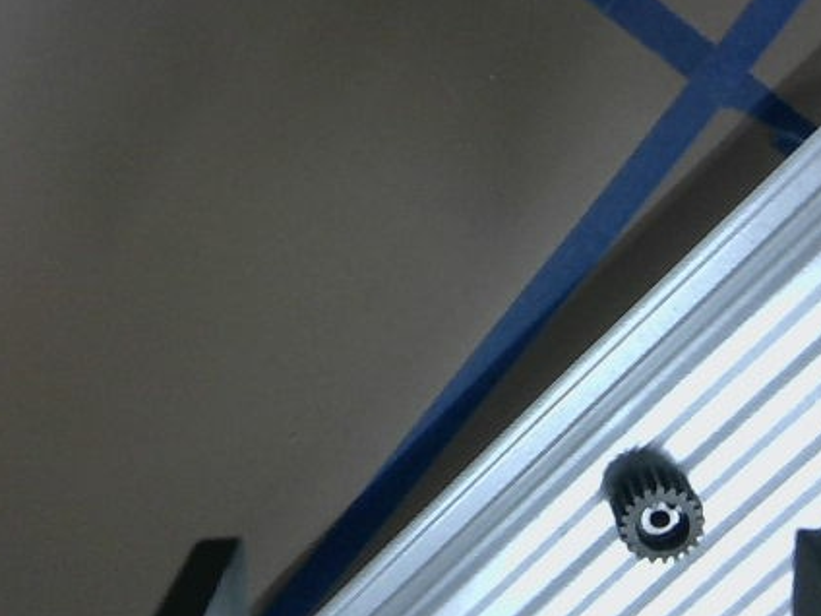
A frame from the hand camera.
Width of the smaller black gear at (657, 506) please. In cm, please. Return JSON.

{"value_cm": 2.0}

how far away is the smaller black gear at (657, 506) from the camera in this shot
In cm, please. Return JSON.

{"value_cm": 23.0}

